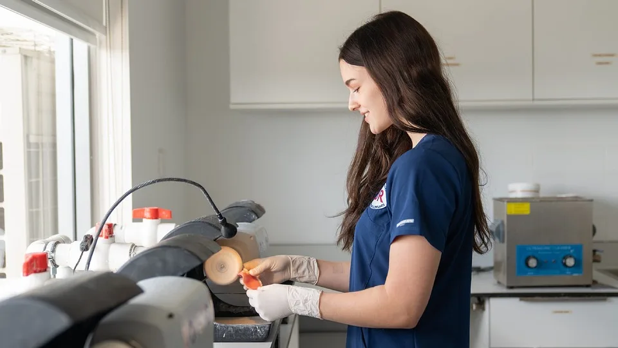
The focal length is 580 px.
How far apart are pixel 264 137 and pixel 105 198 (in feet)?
3.50

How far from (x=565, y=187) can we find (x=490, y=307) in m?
0.90

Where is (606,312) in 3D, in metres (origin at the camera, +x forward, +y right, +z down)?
(2.33, 1.19, 0.55)

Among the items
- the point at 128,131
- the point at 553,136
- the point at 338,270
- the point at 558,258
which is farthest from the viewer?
the point at 553,136

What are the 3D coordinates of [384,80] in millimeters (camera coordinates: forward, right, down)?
(1213, 158, -196)

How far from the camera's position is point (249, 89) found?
8.32 ft

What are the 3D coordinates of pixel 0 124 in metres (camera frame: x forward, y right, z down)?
(1.58, -0.84, -0.13)

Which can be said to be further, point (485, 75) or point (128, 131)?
point (485, 75)

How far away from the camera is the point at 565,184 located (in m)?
2.88

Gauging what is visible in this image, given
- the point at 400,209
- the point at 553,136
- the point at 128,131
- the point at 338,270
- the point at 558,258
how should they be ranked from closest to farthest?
the point at 400,209 → the point at 338,270 → the point at 128,131 → the point at 558,258 → the point at 553,136

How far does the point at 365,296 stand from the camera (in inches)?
45.2

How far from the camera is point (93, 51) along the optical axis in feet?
6.52

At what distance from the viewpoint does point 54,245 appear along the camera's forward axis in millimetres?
1325

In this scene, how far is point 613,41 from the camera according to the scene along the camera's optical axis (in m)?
2.50

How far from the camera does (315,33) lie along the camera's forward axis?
8.25 feet

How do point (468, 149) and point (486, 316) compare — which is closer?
point (468, 149)

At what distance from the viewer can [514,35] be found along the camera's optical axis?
2.51 meters

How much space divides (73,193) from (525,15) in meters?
1.96

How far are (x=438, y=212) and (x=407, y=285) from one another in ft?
0.49

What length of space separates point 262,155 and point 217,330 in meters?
1.61

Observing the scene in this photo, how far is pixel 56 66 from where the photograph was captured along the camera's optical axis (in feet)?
6.27

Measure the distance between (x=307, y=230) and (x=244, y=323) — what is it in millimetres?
1541
